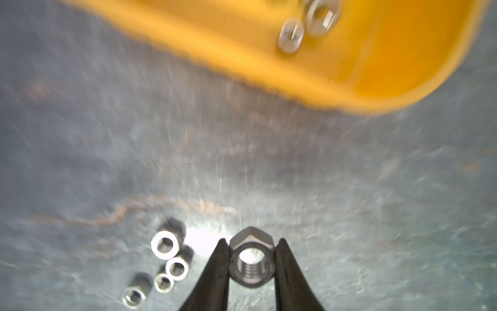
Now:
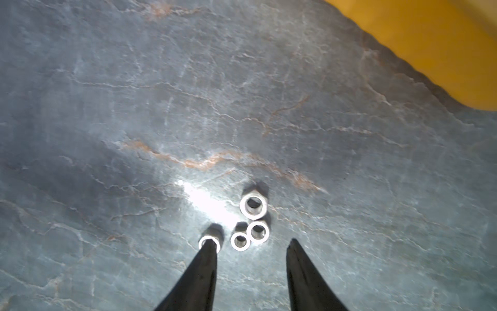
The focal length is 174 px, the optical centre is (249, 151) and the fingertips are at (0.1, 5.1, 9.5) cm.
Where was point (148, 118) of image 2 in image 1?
[48, 189]
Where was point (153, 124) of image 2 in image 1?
[54, 194]
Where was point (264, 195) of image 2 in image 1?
[176, 230]
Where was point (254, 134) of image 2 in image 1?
[153, 176]
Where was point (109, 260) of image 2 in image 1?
out of view
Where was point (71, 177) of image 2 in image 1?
out of view
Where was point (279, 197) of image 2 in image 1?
[193, 227]
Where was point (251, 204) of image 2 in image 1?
[168, 243]
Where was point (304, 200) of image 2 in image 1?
[216, 223]
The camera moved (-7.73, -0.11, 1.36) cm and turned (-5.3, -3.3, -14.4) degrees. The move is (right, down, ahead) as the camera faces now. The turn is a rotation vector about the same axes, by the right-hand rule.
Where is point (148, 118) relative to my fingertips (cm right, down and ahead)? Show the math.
In image 1: (48, 189)
Lens distortion: small
Without the rotation = (48, 189) rotated by (5.3, 3.3, 14.4) degrees = (69, 124)
Parallax in x = 69 - 148 = -79 px
Pixels from centre = 69 - 249 = -180 px
Depth = (focal length × move right - pixels from centre × move ahead) / parallax = (174 × (-7.73) - (-180) × 1.36) / (-79) = (-1345.02 - (-244.8)) / (-79) = -1100.22 / (-79) = 13.9 cm
Right of the camera ≈ -8.0 cm
Down from the camera ≈ -2.5 cm
Offset = (right, down, depth) - fingertips = (-8.0, -2.5, 13.9) - (0.1, 5.1, 9.5) = (-8.1, -7.6, 4.4) cm
Between the fingers? no
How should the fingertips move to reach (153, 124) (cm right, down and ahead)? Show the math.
In image 1: (54, 194)
Lens distortion: small
Without the rotation = (54, 194) rotated by (5.3, 3.3, 14.4) degrees = (74, 130)
Parallax in x = 74 - 153 = -79 px
Pixels from centre = 74 - 249 = -175 px
Depth = (focal length × move right - pixels from centre × move ahead) / parallax = (174 × (-7.73) - (-175) × 1.36) / (-79) = (-1345.02 - (-238)) / (-79) = -1107.02 / (-79) = 14.0 cm
Right of the camera ≈ -7.7 cm
Down from the camera ≈ -2.0 cm
Offset = (right, down, depth) - fingertips = (-7.7, -2.0, 14.0) - (0.1, 5.1, 9.5) = (-7.8, -7.1, 4.5) cm
Between the fingers? no
